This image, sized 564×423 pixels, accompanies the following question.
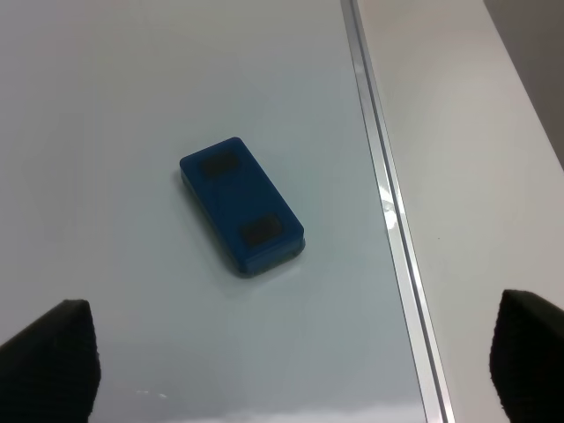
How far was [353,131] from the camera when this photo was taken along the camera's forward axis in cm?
48.1

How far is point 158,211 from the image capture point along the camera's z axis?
42.9 cm

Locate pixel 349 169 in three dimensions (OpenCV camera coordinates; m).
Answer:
(0.056, -0.036, 0.457)

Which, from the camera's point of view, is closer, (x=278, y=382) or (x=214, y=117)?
(x=278, y=382)

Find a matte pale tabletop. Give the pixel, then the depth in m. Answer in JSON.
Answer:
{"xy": [476, 176], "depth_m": 0.456}

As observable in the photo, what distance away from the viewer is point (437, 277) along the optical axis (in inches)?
15.68

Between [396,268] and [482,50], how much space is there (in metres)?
0.284

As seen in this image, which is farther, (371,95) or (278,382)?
(371,95)

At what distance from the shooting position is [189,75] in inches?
20.38

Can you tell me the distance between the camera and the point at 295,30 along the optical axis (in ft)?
1.828

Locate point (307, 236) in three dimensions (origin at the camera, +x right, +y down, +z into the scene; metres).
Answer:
(0.018, 0.019, 0.417)

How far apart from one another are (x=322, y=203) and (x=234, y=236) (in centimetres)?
9.1

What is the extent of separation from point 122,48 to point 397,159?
29.2 cm

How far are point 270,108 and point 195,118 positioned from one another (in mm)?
70

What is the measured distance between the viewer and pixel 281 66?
526mm

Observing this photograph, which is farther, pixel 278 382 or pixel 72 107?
pixel 72 107

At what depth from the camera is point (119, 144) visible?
467mm

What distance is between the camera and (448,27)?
577 millimetres
